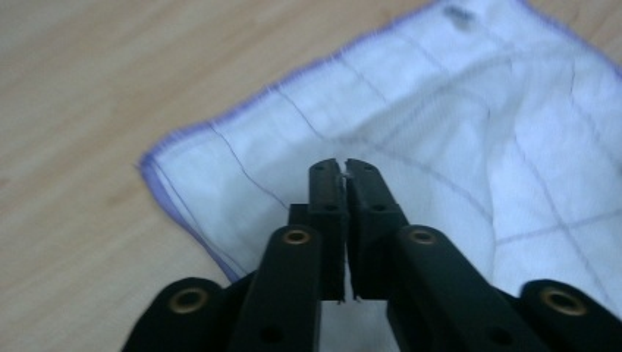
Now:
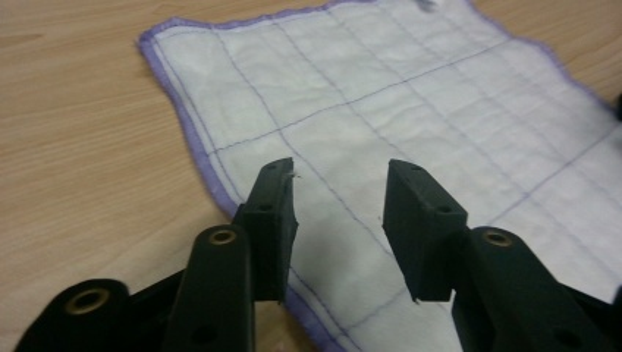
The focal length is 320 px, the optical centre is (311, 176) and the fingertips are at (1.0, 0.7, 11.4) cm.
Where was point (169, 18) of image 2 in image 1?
[167, 134]
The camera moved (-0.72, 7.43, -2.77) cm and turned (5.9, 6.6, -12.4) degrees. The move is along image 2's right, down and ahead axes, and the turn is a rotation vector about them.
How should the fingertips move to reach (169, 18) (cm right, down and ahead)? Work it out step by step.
Same point in image 1: (167, 134)
Lens distortion: small
Without the rotation = (167, 134) rotated by (-5.9, -6.6, 12.4) degrees = (132, 130)
Shift in y = 130 - 18 = 112 px
Pixels from centre = 130 - 176 = -46 px
Depth = (focal length × move down - pixels from centre × move ahead) / shift = (320 × 7.43 - (-46) × (-2.77)) / 112 = (2377.6 - 127.42) / 112 = 2250.18 / 112 = 20.1 cm
Right of the camera ≈ -9.0 cm
Down from the camera ≈ -10.1 cm
Offset = (right, down, depth) - fingertips = (-9.0, -10.1, 20.1) - (1.0, 0.7, 11.4) = (-10.0, -10.8, 8.7) cm
Between the fingers? no
